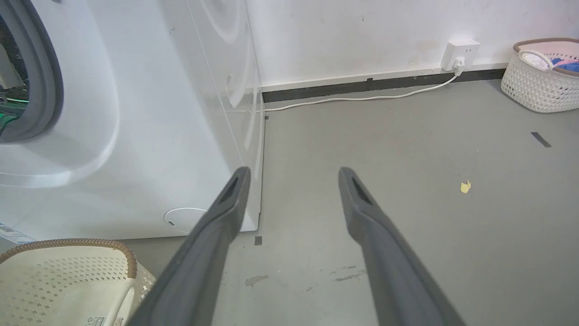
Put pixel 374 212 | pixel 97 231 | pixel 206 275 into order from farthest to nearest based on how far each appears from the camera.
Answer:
pixel 97 231 → pixel 374 212 → pixel 206 275

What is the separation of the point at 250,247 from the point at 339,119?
1.611 feet

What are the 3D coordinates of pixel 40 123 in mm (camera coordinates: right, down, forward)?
(-324, -48, 273)

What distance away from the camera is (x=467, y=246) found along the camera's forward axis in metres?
0.44

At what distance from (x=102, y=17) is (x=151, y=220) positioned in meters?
0.36

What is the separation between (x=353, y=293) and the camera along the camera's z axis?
0.41m

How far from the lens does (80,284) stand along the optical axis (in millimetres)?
435

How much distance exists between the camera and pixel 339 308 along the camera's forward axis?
1.284ft

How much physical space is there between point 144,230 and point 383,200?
53.2 centimetres

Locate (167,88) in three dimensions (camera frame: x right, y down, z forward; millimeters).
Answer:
(-122, -74, 222)

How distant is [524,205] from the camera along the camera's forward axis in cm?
47.4

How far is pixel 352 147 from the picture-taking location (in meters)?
0.65

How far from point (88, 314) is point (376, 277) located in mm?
602

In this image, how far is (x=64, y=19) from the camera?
18.9cm

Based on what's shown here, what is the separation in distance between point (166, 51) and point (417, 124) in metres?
0.71

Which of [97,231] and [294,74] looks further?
[294,74]

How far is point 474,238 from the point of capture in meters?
0.44

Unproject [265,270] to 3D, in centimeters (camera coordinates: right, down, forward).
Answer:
(-4.7, 22.4, 44.7)

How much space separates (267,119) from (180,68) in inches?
23.27

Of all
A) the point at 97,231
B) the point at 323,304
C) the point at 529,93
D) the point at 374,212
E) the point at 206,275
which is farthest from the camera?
the point at 529,93

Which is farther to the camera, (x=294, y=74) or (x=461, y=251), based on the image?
(x=294, y=74)

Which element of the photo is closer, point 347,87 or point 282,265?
point 282,265

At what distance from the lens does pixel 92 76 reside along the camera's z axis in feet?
0.75
